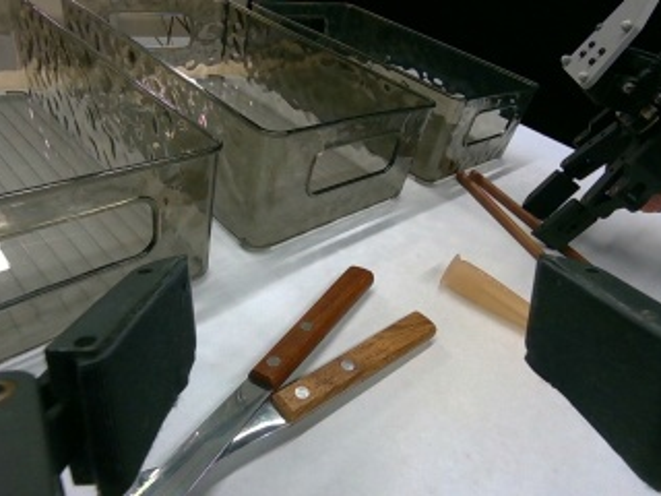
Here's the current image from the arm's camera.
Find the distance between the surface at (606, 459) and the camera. 8.0 inches.
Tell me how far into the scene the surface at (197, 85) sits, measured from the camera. 9.6 inches.
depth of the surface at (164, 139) 9.0 inches.
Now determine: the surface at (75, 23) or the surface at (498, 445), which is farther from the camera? The surface at (75, 23).
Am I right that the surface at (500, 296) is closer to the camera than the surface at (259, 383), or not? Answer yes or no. No.
